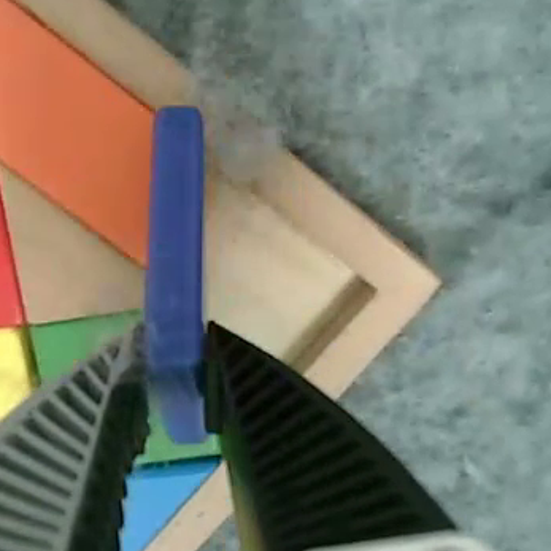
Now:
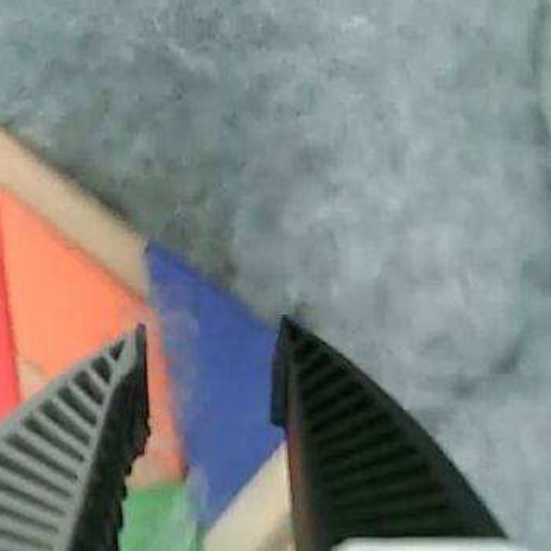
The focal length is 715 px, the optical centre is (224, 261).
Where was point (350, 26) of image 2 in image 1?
out of view
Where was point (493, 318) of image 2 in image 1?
[542, 128]
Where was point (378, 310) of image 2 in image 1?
[413, 119]
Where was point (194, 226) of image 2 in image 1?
[200, 15]
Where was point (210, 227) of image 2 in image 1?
[219, 17]
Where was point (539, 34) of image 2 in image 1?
out of view
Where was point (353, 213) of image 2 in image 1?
[391, 0]
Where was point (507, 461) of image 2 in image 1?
[539, 285]
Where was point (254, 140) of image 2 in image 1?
out of view
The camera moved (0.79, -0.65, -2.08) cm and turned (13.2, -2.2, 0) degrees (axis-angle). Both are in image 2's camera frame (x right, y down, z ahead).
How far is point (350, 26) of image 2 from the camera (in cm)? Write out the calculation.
Match in image 1: out of view, so can't triangulate
Depth ≈ 16.3 cm
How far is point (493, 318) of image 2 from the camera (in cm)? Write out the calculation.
Match in image 1: (542, 128)
Lens distortion: small
With the camera's turn undone = (542, 128) rotated by (-13.2, 2.2, 0) degrees = (570, 293)
Shift in x = 570 − 493 = 77 px
Pixels from centre = 570 − 224 = 346 px
Depth = (focal length × move right − pixels from centre × move ahead) ÷ shift = (715 × 0.79 − 346 × (-2.08)) ÷ 77 = (564.85 − (-719.68)) ÷ 77 = 1284.53 ÷ 77 = 16.7 cm
